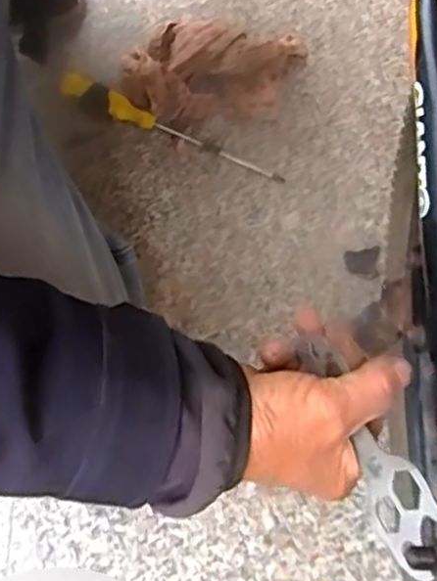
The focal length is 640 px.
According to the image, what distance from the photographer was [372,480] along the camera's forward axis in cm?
35.9

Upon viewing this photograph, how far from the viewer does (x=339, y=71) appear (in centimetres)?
69.4

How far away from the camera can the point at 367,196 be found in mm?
668

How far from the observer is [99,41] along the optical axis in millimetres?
671

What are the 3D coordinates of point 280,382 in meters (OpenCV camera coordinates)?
(0.030, 0.043, 0.353)

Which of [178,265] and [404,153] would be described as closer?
[404,153]

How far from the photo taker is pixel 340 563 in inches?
23.67

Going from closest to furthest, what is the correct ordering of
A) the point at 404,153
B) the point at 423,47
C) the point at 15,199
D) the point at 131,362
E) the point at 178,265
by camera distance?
the point at 131,362
the point at 423,47
the point at 15,199
the point at 404,153
the point at 178,265

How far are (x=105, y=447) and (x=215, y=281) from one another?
331 millimetres

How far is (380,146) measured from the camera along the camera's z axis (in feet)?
2.222

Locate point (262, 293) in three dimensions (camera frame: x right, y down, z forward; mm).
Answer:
(39, -2, 633)

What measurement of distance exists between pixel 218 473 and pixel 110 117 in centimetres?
42.5

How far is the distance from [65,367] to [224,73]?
1.459 feet

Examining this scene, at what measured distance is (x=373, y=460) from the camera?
0.358 m

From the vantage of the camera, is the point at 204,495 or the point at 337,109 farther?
the point at 337,109

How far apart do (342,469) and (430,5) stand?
27.2 centimetres

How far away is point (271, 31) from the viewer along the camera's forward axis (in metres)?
0.695

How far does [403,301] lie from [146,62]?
0.395 metres

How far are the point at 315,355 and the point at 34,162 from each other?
0.236 m

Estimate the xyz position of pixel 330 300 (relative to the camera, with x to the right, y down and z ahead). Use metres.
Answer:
(0.105, 0.003, 0.642)

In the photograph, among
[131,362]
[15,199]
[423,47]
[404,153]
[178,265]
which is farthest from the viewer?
[178,265]

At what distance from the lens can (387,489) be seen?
352 millimetres
